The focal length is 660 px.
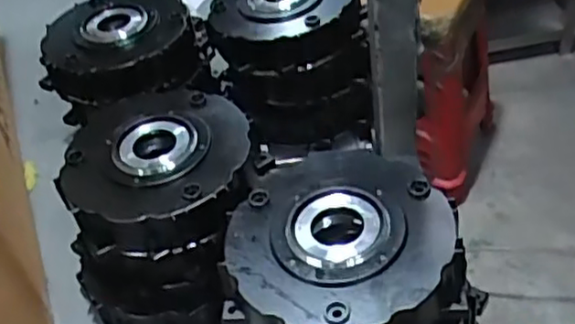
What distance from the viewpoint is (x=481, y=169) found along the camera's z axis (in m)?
1.807

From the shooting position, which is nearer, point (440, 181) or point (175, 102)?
point (175, 102)

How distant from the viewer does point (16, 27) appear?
4.120 ft

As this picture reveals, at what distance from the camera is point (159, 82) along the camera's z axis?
2.400 ft

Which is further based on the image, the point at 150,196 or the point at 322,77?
the point at 322,77

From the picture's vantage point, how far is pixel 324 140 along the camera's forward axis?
769 mm

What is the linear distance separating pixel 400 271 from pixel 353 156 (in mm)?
119

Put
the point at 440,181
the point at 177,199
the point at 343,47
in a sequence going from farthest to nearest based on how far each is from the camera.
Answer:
the point at 440,181
the point at 343,47
the point at 177,199

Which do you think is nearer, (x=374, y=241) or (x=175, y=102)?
(x=374, y=241)

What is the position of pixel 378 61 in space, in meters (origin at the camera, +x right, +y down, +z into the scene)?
(0.090, -0.099, 0.650)

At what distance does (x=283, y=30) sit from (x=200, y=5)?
467 mm

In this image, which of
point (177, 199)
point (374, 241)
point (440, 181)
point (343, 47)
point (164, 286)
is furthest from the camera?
point (440, 181)

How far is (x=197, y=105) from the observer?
638mm

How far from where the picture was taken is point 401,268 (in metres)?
0.458

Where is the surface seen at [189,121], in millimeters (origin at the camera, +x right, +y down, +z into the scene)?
(-89, -37, 602)

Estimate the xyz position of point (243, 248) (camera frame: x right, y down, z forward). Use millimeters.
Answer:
(-33, 64, 494)

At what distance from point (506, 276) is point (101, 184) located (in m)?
1.212

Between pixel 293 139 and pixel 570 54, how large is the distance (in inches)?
73.63

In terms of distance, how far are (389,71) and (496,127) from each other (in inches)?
54.87

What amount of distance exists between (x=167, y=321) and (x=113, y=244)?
0.294 ft

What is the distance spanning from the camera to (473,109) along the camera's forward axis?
1.794 m

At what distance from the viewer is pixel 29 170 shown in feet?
2.689

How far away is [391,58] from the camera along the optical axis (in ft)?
2.139
